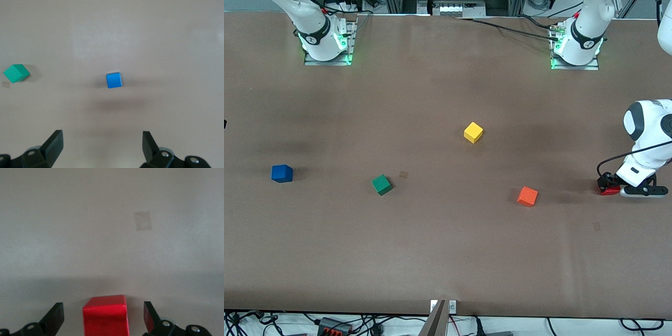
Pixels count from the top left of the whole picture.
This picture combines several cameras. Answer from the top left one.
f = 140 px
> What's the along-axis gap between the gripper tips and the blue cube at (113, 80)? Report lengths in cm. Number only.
32.5
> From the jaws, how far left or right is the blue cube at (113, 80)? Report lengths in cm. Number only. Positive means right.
1.7
